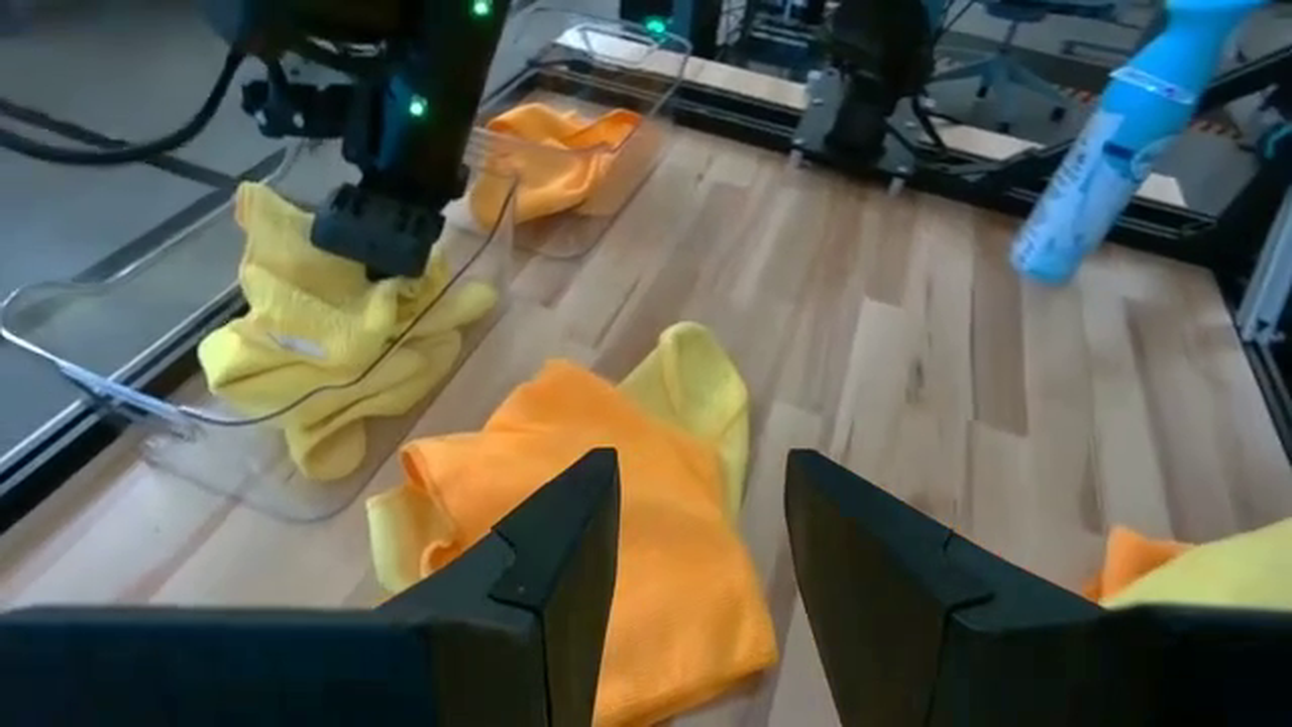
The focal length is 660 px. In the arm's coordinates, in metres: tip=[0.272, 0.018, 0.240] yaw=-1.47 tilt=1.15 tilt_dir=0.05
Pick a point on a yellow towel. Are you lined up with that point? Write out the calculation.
Yellow towel: pixel (332, 346)
Spot straight below the gripper: below the image
Offset right in the image ≈ -0.169 m
Offset up in the image ≈ 0.199 m
Image right, in the arm's axes = (cos(yaw), sin(yaw)) = (cos(-1.47), sin(-1.47)) = (0.101, -0.995)
Image up, in the arm's axes = (-sin(yaw), cos(yaw)) = (0.995, 0.101)
Move = offset right × image right + offset up × image up = -0.169 × (0.101, -0.995) + 0.199 × (0.995, 0.101) = (0.181, 0.188) m
Goal = tip + move = (0.272, 0.018) + (0.181, 0.188) = (0.453, 0.206) m
Distance to move = √(0.181² + 0.188²) = 0.261 m
Lined up (within 0.02 m)? 0.261 ≥ 0.02, so no
